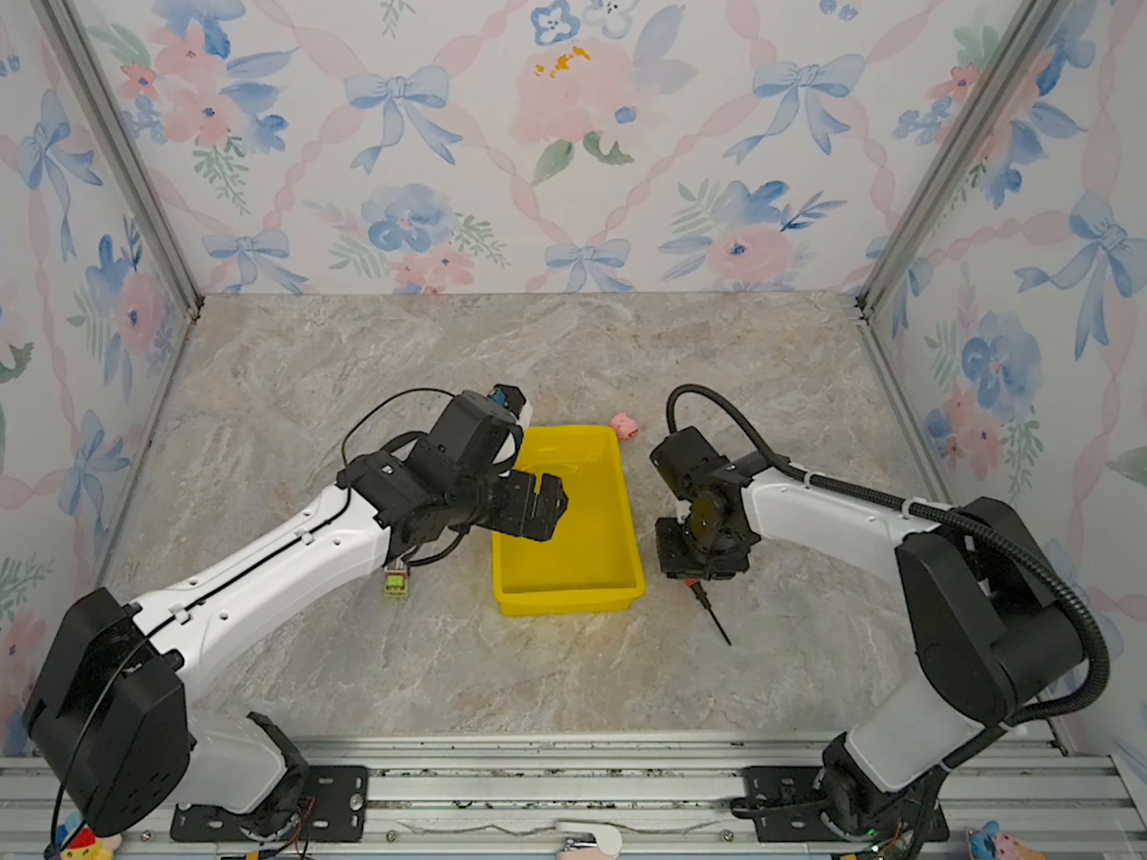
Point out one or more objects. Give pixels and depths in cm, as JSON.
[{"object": "aluminium front rail frame", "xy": [515, 814], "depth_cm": 75.9}, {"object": "blue pink small toy", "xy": [988, 845], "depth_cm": 70.6}, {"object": "small green grey toy", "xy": [397, 573], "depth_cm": 88.9}]
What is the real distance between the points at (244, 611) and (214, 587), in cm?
2.5
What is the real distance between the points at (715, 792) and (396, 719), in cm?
35.8
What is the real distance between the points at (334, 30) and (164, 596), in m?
0.74
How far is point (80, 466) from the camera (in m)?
0.94
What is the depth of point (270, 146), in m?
1.04
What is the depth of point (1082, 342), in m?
0.82
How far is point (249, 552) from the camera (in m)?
0.49
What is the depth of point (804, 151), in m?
1.04
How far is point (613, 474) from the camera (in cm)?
93.6
